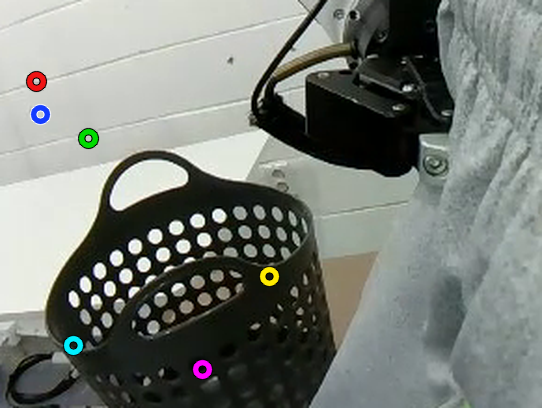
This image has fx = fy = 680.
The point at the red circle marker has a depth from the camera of 6 feet.
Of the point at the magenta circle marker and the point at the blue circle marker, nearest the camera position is the point at the magenta circle marker.
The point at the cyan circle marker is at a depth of 2 feet.
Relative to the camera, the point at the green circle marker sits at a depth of 6 feet.
